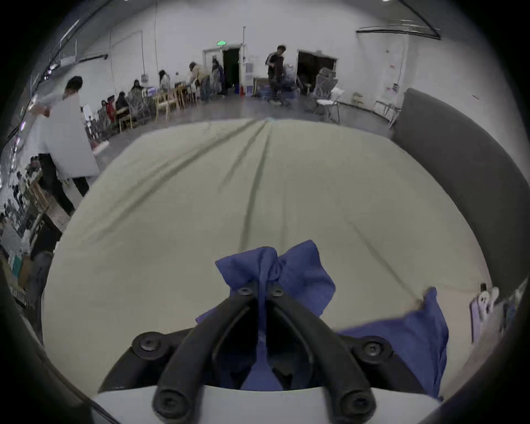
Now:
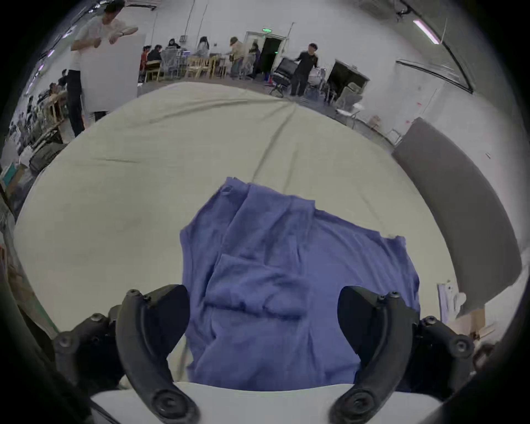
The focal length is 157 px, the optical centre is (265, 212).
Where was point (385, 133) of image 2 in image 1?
[371, 107]
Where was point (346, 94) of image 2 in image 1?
[320, 82]
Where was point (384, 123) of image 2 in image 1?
[366, 97]
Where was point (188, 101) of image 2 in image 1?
[138, 175]
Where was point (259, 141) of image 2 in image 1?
[225, 237]
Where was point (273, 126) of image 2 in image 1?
[243, 184]
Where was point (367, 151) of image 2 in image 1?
[372, 155]
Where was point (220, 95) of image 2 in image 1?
[177, 146]
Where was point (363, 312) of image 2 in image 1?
on the gripper
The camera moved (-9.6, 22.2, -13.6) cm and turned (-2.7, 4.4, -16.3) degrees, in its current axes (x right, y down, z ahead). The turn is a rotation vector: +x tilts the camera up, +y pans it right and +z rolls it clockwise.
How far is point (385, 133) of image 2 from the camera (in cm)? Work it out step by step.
Match in image 1: (371, 107)
Lens distortion: too large to triangulate
Estimated depth ≈ 547.9 cm
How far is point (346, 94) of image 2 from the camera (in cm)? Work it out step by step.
Match in image 1: (320, 82)
Lens distortion: too large to triangulate
Estimated depth ≈ 260.8 cm
